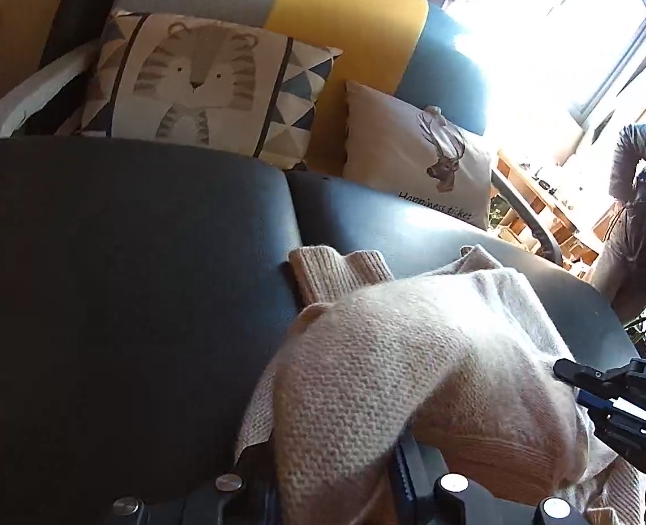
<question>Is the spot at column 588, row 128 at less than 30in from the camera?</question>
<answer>No</answer>
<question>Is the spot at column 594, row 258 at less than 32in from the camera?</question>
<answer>No</answer>
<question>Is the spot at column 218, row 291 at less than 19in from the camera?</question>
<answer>Yes</answer>
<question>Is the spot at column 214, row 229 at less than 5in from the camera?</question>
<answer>No</answer>
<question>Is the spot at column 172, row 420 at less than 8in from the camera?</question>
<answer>Yes</answer>
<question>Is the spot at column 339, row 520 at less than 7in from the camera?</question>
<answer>Yes</answer>
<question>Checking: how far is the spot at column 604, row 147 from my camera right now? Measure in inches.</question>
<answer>About 49.4in</answer>
